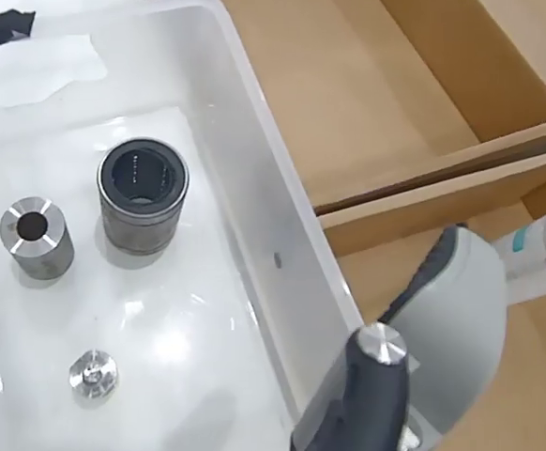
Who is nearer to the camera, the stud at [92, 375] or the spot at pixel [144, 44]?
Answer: the stud at [92, 375]
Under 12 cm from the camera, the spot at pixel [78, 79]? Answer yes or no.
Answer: no
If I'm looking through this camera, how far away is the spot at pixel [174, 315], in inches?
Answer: about 11.4 in
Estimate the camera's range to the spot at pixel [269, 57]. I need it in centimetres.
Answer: about 38.5 cm
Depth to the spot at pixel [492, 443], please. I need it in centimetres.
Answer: about 31.5 cm
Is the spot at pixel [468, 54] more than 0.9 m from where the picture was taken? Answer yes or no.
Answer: no
